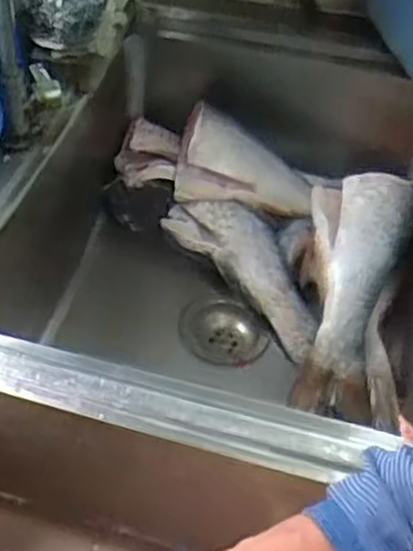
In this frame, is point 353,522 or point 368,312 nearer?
point 353,522

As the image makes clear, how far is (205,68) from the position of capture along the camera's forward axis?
3.311ft

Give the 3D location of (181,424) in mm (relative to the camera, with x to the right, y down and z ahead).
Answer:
(-19, 109, 545)

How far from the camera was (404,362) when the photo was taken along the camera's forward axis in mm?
869

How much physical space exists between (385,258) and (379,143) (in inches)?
10.33

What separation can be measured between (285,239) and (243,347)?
5.92 inches

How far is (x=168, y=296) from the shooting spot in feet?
3.369

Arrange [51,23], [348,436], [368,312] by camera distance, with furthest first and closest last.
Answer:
1. [368,312]
2. [51,23]
3. [348,436]

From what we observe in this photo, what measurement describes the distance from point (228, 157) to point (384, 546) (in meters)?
0.649

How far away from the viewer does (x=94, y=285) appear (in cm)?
104.7

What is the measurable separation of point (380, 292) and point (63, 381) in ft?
1.525

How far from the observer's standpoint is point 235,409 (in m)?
0.559

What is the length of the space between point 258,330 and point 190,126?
28.3 cm

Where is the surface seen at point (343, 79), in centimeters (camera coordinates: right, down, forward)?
(18.4, -26.5, 99.2)

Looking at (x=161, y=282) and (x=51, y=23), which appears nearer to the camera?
(x=51, y=23)

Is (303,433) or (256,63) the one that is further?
(256,63)

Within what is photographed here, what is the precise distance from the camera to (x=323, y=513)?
0.372 m

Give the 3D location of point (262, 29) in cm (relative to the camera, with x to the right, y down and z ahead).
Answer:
(7.7, -33.5, 98.8)

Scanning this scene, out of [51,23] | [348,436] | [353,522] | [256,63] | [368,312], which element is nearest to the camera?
[353,522]

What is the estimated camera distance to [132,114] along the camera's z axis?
1065mm

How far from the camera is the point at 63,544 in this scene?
2.243 feet

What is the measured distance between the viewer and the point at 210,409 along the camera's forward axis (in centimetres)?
55.7

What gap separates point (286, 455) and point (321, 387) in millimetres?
327
